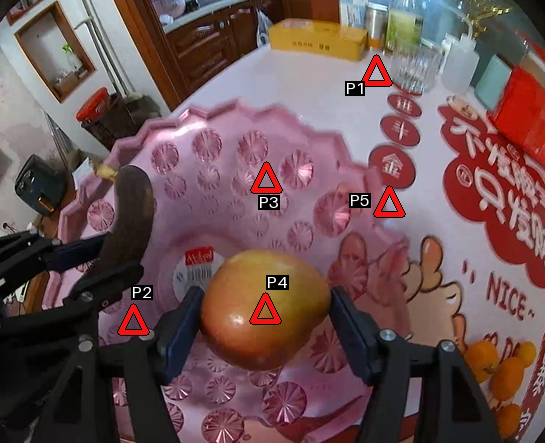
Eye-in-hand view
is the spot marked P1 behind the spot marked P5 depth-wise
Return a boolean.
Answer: True
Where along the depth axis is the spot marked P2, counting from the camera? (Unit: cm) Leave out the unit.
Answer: 15.5
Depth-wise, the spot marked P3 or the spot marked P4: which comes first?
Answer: spot marked P4
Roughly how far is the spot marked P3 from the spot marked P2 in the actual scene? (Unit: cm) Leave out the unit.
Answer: 16.7
